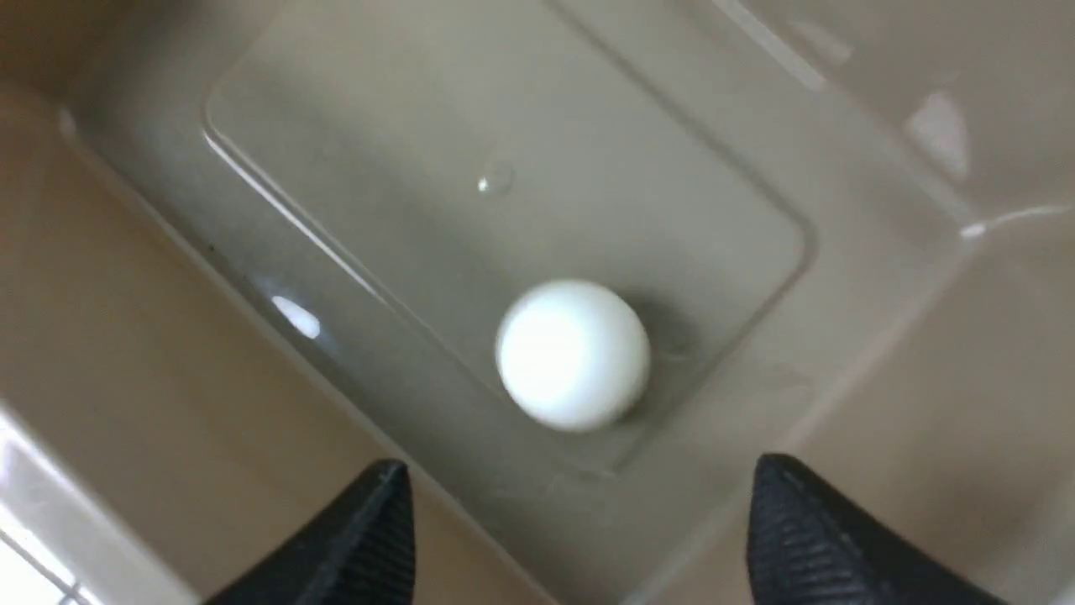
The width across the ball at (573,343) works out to 1.6 in.
